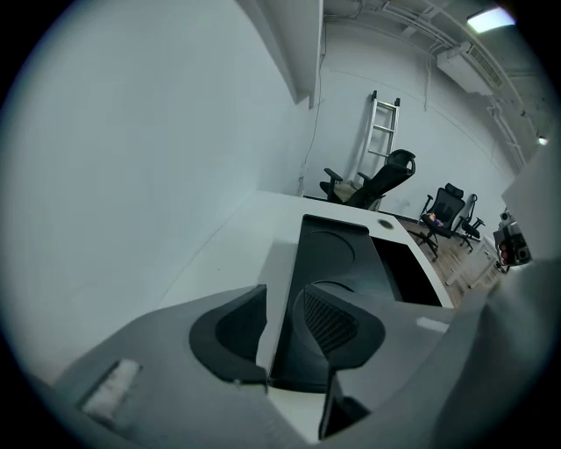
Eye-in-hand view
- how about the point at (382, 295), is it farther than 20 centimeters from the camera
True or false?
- false
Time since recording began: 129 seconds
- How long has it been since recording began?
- 129 seconds
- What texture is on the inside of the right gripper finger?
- Ridged, with parallel grooves
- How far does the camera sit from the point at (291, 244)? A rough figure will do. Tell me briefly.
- 30 centimeters or so.
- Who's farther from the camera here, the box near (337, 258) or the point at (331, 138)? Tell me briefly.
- The point at (331, 138).
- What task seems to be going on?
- Gripper reaching over a black tray
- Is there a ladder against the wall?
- Yes, a ladder is leaning against the wall.
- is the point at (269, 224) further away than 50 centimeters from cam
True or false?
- false
